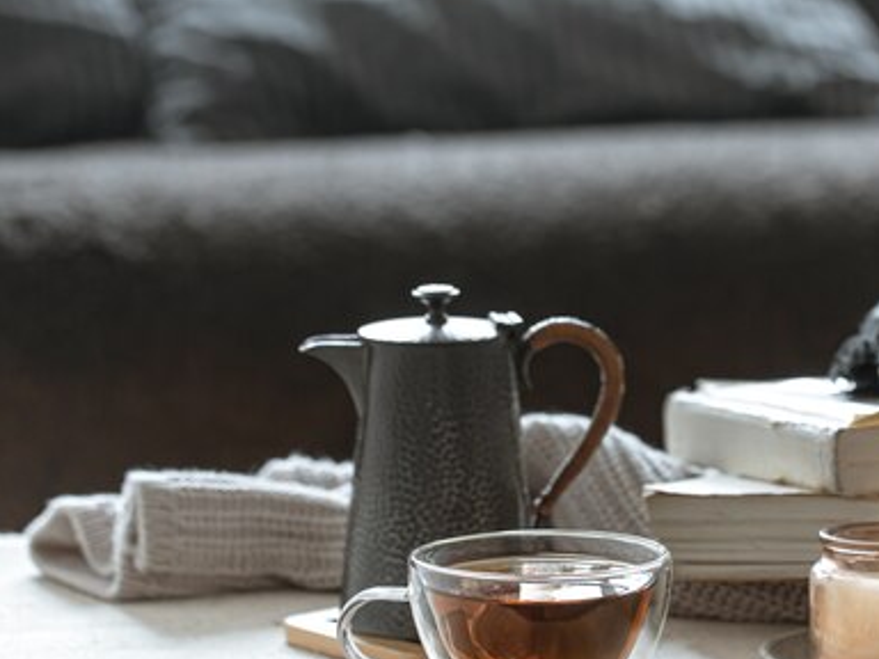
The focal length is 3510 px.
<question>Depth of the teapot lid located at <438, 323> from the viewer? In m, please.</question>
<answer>Approx. 1.71 meters</answer>
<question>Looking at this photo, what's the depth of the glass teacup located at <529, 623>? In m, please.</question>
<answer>Approx. 1.54 meters</answer>
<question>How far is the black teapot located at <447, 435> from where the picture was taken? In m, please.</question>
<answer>Approx. 1.69 meters</answer>
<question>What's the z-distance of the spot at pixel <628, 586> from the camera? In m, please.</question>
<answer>Approx. 1.56 meters</answer>
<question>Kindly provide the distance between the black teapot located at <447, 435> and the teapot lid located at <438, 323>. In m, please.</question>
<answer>Approx. 0.06 meters</answer>
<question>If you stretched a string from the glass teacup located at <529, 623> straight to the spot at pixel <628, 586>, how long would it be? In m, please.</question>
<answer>Approx. 0.05 meters</answer>
